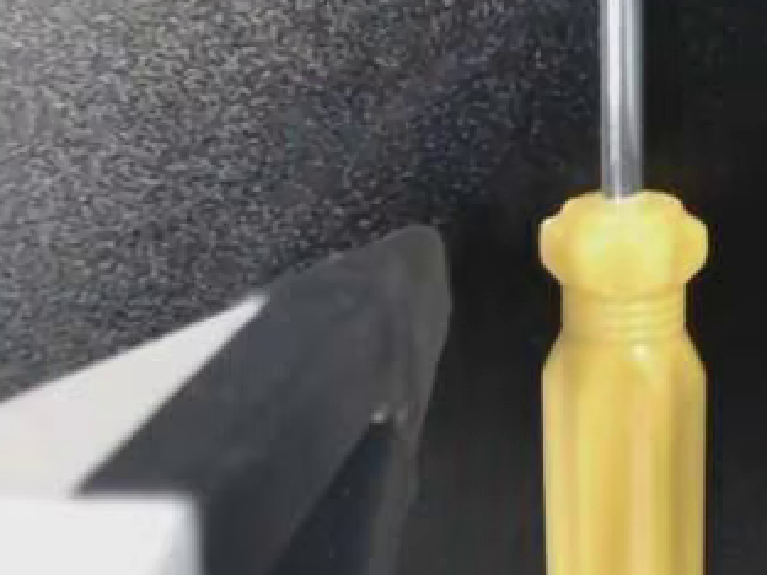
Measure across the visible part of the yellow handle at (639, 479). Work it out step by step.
Physical span ≈ 1.6 cm
Edges: (546, 479), (704, 479)
Span in pixels = 704 − 546 = 158 px
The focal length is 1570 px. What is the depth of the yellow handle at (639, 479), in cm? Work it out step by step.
Distance from the camera = focal length × physical span / span in pixels = 1570 × 1.6 / 158 = 15.9 cm
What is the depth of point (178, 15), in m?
0.169
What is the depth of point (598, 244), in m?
0.156
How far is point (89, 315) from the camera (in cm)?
17.8
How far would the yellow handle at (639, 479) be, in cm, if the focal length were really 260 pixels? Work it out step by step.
Distance from the camera = focal length × physical span / span in pixels = 260 × 1.6 / 158 = 2.6 cm
